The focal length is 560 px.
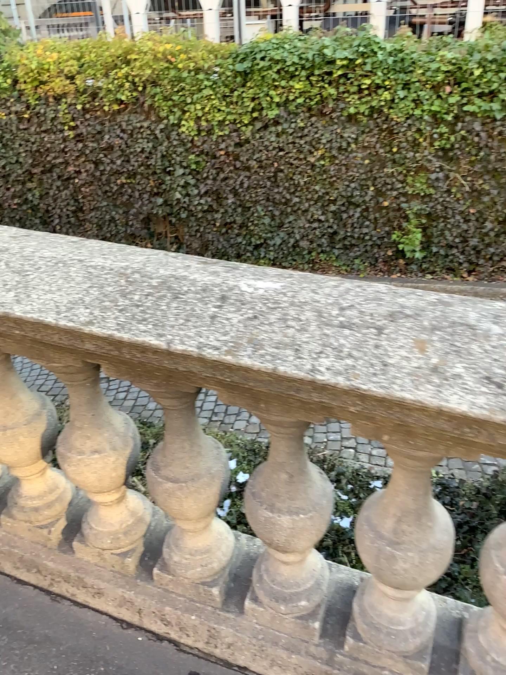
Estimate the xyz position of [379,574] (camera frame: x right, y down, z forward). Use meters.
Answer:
(0.26, 0.50, 1.15)

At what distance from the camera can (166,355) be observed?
3.08 feet

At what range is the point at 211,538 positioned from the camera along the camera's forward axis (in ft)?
4.75

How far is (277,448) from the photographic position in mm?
1165

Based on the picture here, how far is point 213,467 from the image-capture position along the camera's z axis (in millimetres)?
1354

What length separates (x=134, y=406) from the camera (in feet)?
14.5

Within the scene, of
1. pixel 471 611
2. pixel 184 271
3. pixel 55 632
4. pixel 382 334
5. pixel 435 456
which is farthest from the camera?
pixel 55 632

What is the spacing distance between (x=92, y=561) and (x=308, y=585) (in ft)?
2.00

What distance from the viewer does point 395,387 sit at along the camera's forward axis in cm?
79

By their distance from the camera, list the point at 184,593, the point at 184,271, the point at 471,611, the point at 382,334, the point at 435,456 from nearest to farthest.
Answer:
the point at 382,334
the point at 435,456
the point at 184,271
the point at 471,611
the point at 184,593

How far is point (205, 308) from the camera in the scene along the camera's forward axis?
0.98m

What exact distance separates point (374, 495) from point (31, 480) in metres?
0.97

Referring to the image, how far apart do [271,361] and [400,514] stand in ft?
1.60

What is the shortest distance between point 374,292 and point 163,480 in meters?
0.65

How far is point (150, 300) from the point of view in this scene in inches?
39.5

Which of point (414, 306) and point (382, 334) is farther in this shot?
point (414, 306)

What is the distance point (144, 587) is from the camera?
1.51 meters

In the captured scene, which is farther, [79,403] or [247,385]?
[79,403]

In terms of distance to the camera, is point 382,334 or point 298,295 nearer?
point 382,334

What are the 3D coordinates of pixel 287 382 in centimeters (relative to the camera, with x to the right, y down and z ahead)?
(5, 8, 86)

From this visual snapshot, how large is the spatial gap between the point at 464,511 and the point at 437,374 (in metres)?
2.35

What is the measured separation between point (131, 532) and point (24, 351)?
0.62 m

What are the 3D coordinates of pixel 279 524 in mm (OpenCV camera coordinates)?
(59, 418, 1200)
